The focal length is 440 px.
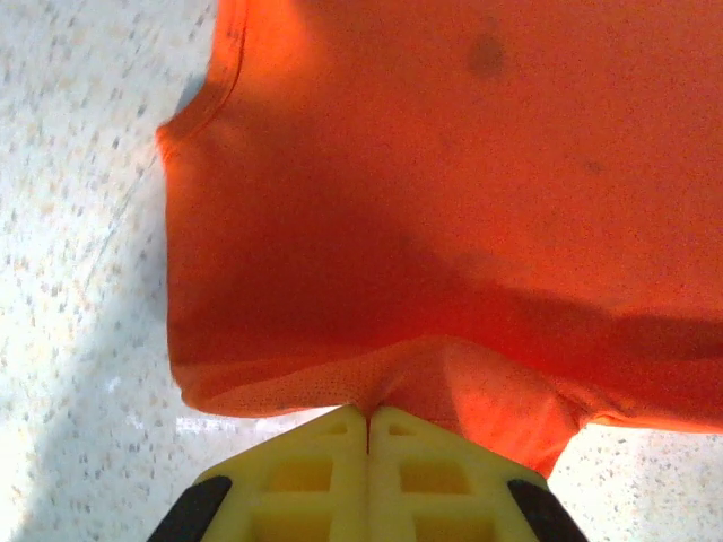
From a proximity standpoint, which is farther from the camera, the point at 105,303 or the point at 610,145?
the point at 610,145

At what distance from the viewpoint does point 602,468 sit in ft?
0.968

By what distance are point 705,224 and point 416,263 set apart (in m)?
0.187

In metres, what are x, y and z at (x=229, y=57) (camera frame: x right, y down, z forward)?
(-0.061, -0.099, 0.203)

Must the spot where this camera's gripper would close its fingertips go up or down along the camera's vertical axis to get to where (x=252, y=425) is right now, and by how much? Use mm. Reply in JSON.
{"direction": "down", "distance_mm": 49}

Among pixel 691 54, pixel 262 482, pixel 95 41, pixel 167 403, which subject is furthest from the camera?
pixel 691 54

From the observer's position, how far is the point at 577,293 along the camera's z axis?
10.14 inches

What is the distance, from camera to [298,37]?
20.8 centimetres

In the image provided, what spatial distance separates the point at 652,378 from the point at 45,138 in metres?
0.351

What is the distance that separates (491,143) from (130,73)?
0.181 meters

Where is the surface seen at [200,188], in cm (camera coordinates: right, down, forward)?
(-7.6, -3.9, 20.8)

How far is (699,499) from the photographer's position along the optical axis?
1.048ft

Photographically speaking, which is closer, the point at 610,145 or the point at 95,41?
the point at 95,41

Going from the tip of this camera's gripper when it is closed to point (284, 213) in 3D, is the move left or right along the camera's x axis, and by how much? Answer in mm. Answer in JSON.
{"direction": "left", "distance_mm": 40}

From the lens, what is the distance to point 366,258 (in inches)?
9.01

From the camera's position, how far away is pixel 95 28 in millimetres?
191

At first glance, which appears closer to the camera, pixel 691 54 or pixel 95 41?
pixel 95 41

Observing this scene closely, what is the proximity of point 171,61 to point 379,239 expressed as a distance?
129 millimetres

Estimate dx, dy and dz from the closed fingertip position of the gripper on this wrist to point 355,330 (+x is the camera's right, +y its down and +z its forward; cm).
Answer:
(-0.4, -0.3, 13.7)

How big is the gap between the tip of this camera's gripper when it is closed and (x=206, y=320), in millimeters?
144

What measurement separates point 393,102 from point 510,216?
89mm

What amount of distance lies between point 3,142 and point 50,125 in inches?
0.80

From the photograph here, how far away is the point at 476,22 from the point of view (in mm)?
224

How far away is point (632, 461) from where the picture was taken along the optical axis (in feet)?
0.983

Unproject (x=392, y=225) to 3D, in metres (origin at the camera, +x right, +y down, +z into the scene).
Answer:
(0.016, -0.024, 0.230)

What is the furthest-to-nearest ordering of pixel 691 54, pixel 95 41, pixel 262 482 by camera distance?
pixel 691 54 → pixel 95 41 → pixel 262 482

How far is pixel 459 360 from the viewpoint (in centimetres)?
17.0
